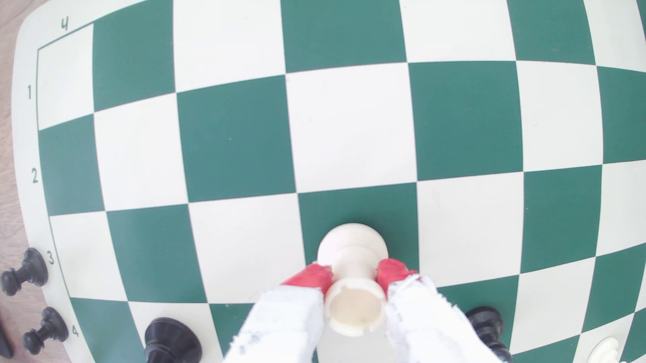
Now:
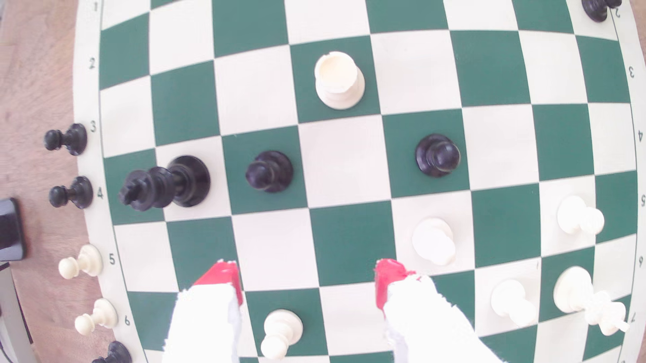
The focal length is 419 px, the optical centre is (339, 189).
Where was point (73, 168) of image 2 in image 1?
[41, 295]
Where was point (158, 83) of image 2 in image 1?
[118, 225]
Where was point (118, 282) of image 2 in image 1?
out of view
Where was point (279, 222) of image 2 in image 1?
out of view
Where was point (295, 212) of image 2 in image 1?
out of view
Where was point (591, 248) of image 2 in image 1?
out of view
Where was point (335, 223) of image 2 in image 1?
out of view
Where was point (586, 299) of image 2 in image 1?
out of view
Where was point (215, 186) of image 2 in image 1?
[210, 355]
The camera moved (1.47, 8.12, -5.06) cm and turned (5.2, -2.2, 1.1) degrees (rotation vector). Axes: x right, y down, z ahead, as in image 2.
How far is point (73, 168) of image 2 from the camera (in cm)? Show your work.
Same point in image 1: (41, 295)
Lens distortion: too large to triangulate
Depth ≈ 19.6 cm
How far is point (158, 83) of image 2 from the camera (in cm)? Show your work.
Same point in image 1: (118, 225)
Lens distortion: too large to triangulate
Depth ≈ 18.6 cm
